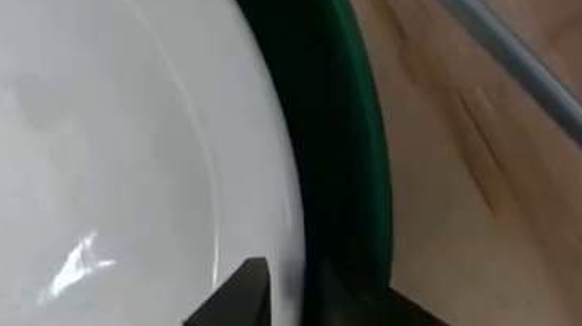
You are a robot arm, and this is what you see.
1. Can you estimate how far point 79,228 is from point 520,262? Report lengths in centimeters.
12.5 centimeters
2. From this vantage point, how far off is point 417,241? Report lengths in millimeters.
153 millimeters
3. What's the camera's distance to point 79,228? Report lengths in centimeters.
14.6 centimeters
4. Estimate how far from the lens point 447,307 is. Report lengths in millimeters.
155 millimeters
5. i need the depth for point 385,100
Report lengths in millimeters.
148 millimeters
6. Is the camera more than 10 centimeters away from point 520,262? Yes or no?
yes
